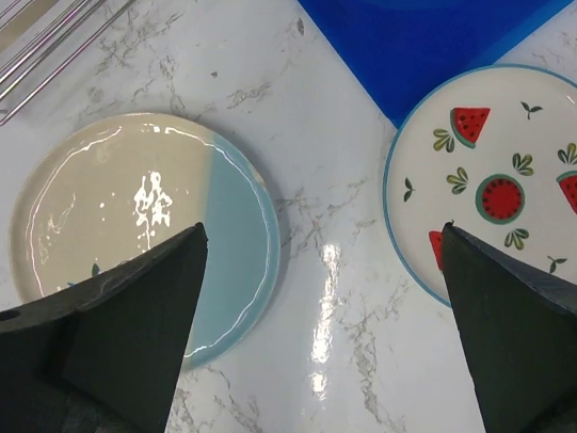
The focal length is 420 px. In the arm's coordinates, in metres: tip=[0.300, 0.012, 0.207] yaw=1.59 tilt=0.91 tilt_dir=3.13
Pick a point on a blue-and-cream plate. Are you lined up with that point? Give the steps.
Blue-and-cream plate: at (138, 220)
Going straight down, the gripper lands at: (314, 214)
Gap right in the image ≈ -0.143 m
Gap up in the image ≈ -0.004 m
Image right, in the arm's axes = (cos(yaw), sin(yaw)) = (cos(1.59), sin(1.59)) = (-0.019, 1.000)
Image up, in the arm's axes = (-sin(yaw), cos(yaw)) = (-1.000, -0.019)
Move = gap right × image right + gap up × image up = -0.143 × (-0.019, 1.000) + (-0.004) × (-1.000, -0.019) = (0.007, -0.143) m
Goal = tip + move = (0.300, 0.012) + (0.007, -0.143) = (0.307, -0.131) m
Distance to move = √(0.007² + (-0.143)²) = 0.143 m
Lined up (within 0.02 m)? 0.143 ≥ 0.02, so no
